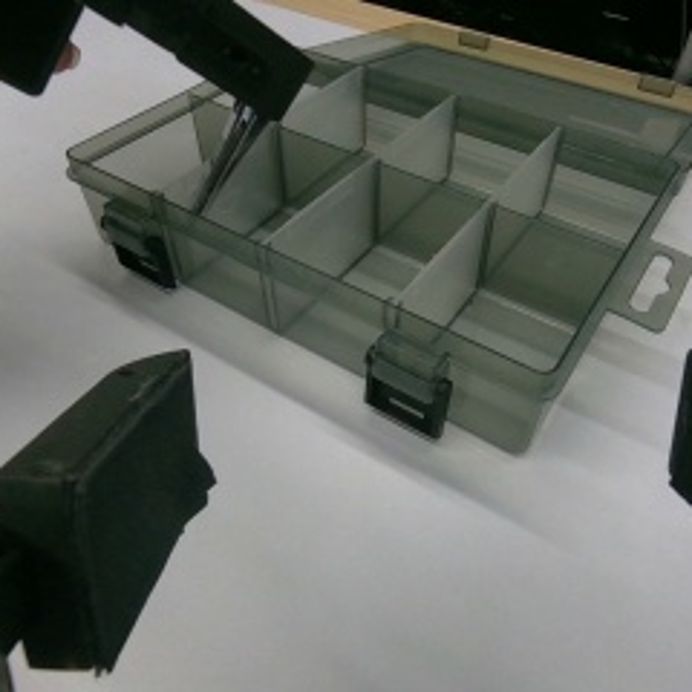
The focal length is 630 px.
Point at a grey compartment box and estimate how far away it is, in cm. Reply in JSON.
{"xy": [422, 226], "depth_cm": 24.1}
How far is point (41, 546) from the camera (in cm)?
6.1
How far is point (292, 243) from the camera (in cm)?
21.3
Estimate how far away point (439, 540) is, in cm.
17.5
